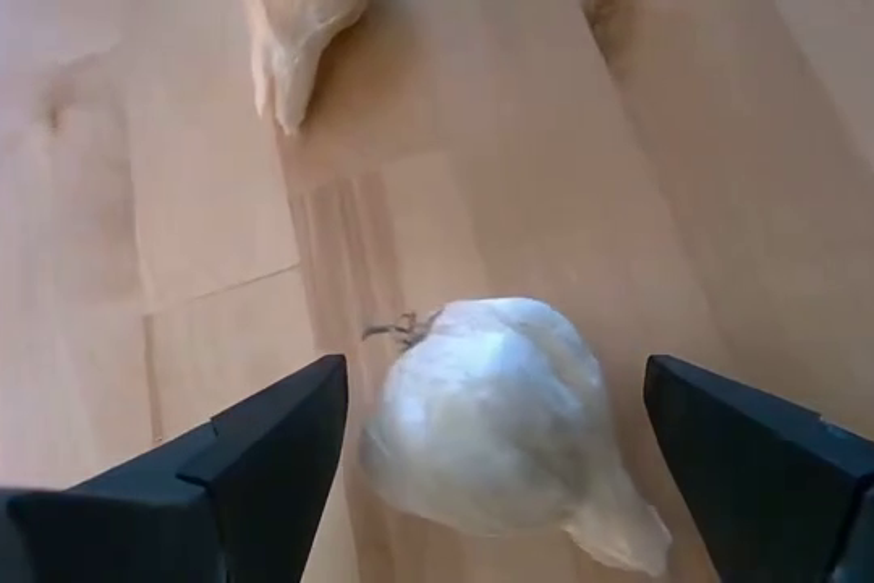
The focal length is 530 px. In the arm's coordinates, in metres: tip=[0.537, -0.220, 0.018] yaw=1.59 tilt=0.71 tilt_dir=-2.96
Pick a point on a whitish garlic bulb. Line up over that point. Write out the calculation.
Whitish garlic bulb: at (282, 57)
Where the gripper would land: (499, 388)
Error right in the picture ≈ -0.055 m
Error up in the picture ≈ 0.091 m
Picture right, in the arm's axes = (cos(yaw), sin(yaw)) = (cos(1.59), sin(1.59)) = (-0.019, 1.000)
Picture up, in the arm's axes = (-sin(yaw), cos(yaw)) = (-1.000, -0.019)
Move = error right × picture right + error up × picture up = -0.055 × (-0.019, 1.000) + 0.091 × (-1.000, -0.019) = (-0.090, -0.057) m
Target = tip + move = (0.537, -0.220) + (-0.090, -0.057) = (0.447, -0.277) m
Distance to move = √((-0.090)² + (-0.057)²) = 0.107 m
Lined up before the move (within 0.02 m)? 0.107 ≥ 0.02, so no
